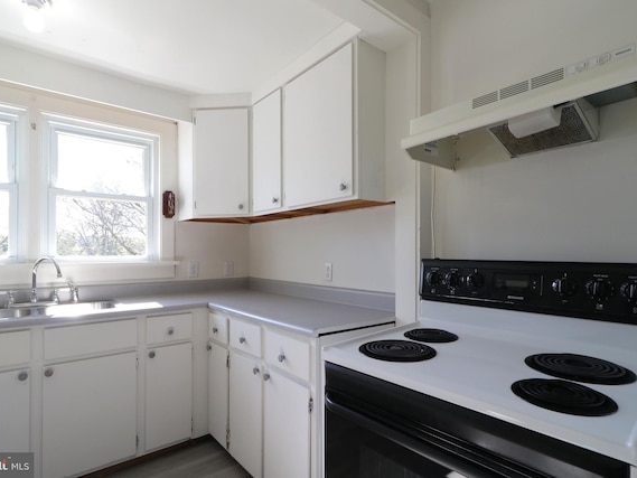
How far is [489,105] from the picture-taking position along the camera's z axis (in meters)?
1.07

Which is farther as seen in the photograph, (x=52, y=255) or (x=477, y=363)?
(x=52, y=255)

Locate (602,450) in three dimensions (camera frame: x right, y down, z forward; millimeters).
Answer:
(453, 337, 557)

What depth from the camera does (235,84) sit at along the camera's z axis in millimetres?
2275

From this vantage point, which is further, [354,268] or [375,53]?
[354,268]

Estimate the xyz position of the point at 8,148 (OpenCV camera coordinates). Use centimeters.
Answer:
(-192, -56, 213)

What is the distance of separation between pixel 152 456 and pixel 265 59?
2.38 m

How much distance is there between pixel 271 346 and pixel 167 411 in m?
0.92

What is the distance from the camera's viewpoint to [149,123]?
258cm

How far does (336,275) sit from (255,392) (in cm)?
79

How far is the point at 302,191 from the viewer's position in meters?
1.86

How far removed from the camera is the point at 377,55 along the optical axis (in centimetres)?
167

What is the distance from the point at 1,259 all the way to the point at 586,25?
10.1ft

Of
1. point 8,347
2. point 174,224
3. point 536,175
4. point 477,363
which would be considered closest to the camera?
point 477,363

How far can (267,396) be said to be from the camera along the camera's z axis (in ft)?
5.40

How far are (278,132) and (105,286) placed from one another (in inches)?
60.8

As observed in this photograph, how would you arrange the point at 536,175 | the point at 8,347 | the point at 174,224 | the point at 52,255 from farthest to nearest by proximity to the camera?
the point at 174,224 → the point at 52,255 → the point at 8,347 → the point at 536,175

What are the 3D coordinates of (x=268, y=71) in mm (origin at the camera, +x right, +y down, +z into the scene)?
(-306, -1019, 2102)

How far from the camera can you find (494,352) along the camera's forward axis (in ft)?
3.53

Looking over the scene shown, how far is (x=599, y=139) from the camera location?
115 cm

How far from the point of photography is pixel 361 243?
6.51ft

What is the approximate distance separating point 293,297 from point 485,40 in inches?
69.0

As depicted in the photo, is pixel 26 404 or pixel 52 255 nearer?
pixel 26 404
